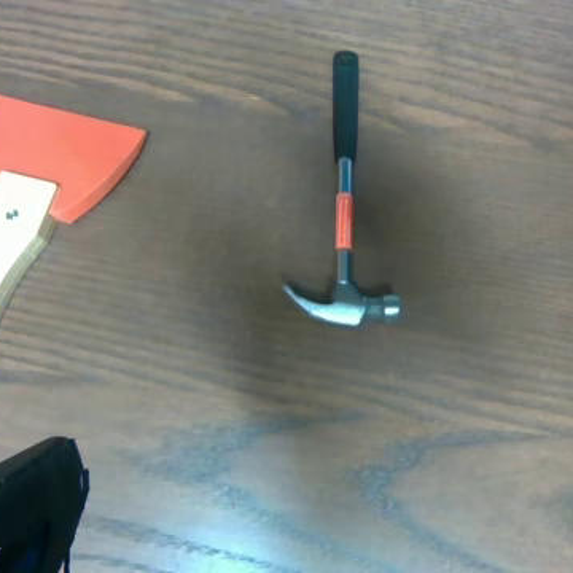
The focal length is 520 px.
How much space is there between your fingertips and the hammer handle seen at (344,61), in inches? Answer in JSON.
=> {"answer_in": 12.0}
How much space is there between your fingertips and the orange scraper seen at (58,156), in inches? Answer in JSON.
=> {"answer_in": 11.4}
